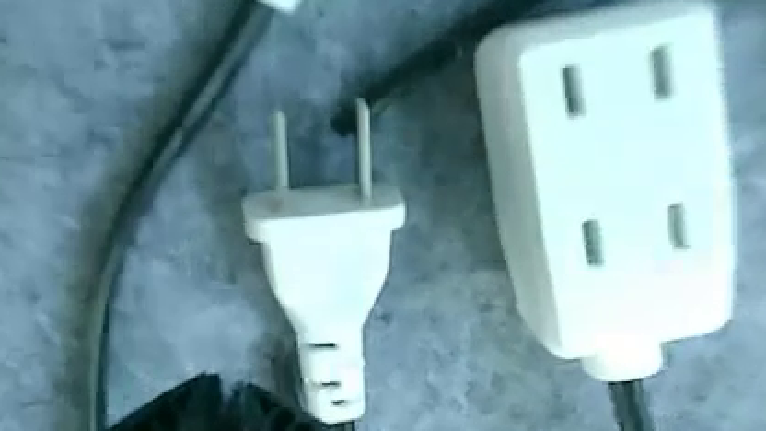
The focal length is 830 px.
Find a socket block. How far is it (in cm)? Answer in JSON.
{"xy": [612, 181], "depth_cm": 11.4}
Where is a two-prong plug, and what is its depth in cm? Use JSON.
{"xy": [321, 255], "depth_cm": 12.6}
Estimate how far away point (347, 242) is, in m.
0.126
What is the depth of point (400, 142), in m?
0.130
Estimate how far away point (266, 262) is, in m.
0.128
